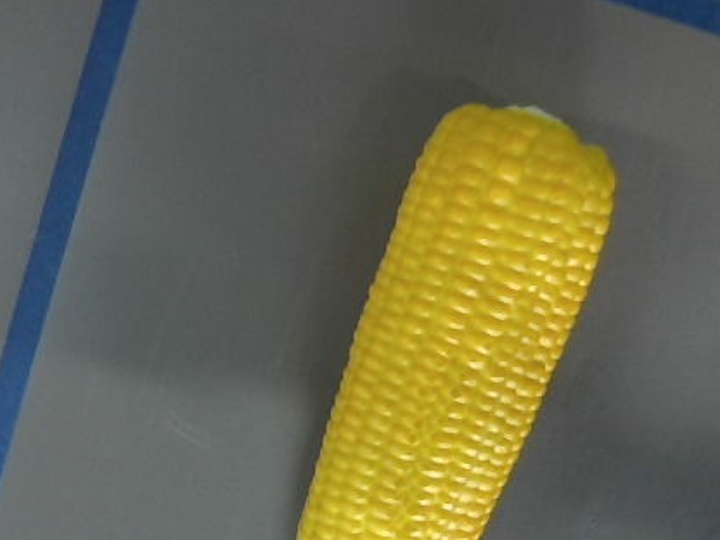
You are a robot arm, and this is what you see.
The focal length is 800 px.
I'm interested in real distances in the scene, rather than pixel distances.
**Say how far point (172, 257) is from point (509, 317).**
Estimated: 4 in.

**Say how far point (405, 527) is from point (694, 395).**
Estimated: 4 in.

**Say how far point (246, 47) is from point (210, 371).**
Estimated: 4 in.

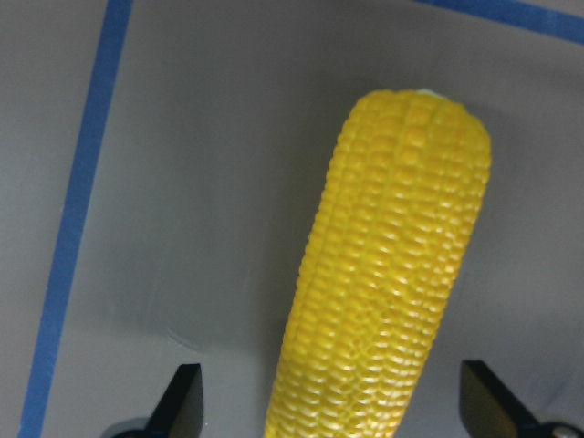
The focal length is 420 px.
**Say how far point (213, 374) is from point (546, 242).**
Estimated: 6 in.

**Say how far point (282, 99) is from point (434, 364).**
Estimated: 5 in.

**Say how far point (210, 294) is from point (486, 322).**
Estimated: 4 in.

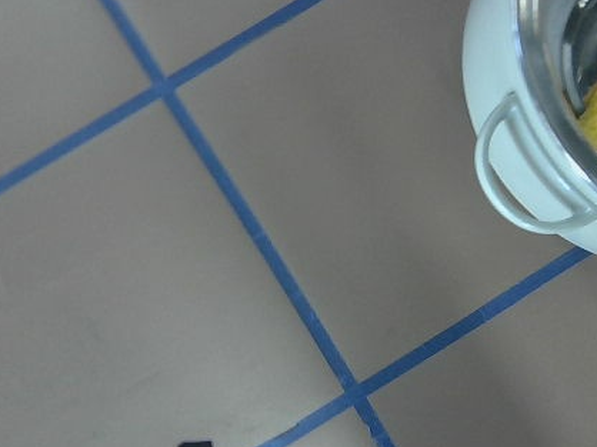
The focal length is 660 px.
**Say how far point (589, 210) is from point (432, 356).**
Estimated: 6 in.

**Say how far point (490, 297) is from point (47, 142).**
Estimated: 12 in.

**Say how far point (67, 204) is from point (124, 337).**
Estimated: 4 in.

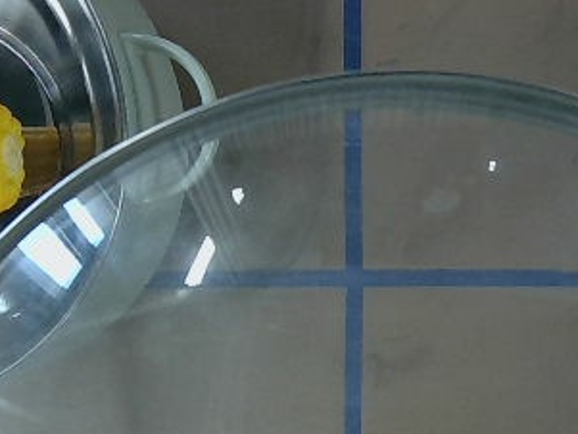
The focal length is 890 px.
**Say how far point (202, 120) is from point (573, 342).**
Estimated: 14 in.

**Say how far point (454, 241) is from point (394, 296).**
Estimated: 2 in.

**Say how far point (552, 223) is from point (25, 241).**
Estimated: 14 in.

